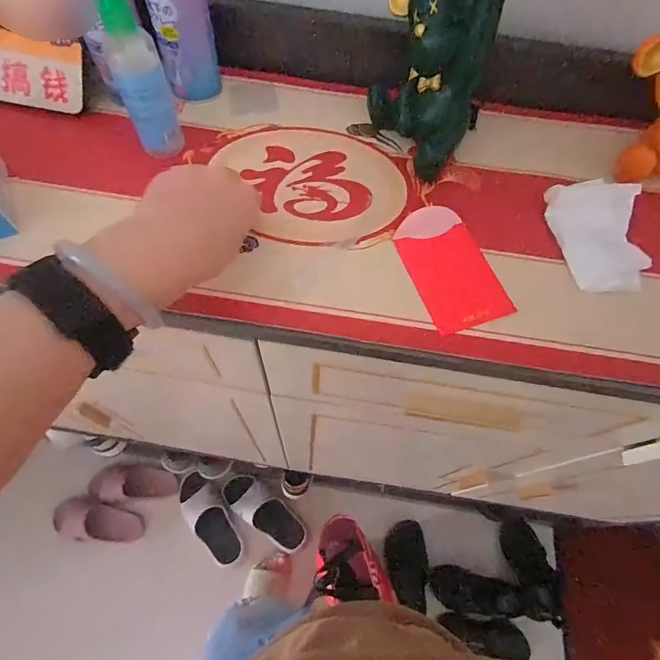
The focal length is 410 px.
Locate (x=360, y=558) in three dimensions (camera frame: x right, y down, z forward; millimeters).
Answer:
(73, 543, 967)

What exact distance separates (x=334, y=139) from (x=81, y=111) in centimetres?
24.7

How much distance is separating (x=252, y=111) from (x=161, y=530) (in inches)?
46.10

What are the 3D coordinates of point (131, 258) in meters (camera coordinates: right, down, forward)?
(-0.106, -0.038, 0.216)

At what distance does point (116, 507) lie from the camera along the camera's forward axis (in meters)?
1.161

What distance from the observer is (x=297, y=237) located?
34.8 centimetres

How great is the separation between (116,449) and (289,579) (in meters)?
0.590

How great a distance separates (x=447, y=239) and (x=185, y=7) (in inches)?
11.90

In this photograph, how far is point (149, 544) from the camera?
116.6 centimetres

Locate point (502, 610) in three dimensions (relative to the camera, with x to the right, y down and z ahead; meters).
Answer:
(0.450, 0.732, 1.058)

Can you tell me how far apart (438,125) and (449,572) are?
1.143 meters

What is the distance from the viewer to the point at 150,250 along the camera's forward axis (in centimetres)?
22.4

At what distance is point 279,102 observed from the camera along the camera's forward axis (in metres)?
0.430

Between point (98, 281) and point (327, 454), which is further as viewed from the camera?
point (327, 454)

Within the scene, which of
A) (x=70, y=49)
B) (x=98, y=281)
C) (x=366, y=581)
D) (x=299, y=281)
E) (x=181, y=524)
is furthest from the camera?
(x=181, y=524)

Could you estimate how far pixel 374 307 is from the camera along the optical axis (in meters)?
0.330

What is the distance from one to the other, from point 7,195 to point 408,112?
1.188 feet

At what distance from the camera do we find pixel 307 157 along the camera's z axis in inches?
15.59

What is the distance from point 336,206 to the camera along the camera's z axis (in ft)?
1.203

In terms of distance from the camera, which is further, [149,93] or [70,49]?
[70,49]

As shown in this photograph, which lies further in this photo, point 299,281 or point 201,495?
point 201,495

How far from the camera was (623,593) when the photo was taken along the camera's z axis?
1.090 metres

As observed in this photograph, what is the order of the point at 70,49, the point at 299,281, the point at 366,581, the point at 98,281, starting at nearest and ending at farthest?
1. the point at 98,281
2. the point at 299,281
3. the point at 70,49
4. the point at 366,581
